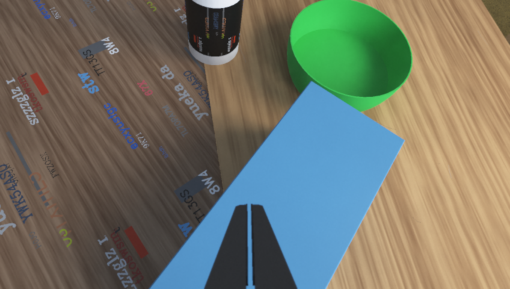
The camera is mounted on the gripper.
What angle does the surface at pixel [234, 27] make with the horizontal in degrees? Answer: 90 deg
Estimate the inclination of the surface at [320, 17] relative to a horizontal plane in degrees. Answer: 81 deg
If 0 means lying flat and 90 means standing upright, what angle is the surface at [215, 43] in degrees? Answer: 90 deg
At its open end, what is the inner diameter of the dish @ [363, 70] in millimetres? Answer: 135 millimetres
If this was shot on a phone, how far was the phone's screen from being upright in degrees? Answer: 64 deg
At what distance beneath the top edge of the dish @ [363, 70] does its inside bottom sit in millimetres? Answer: 40 millimetres
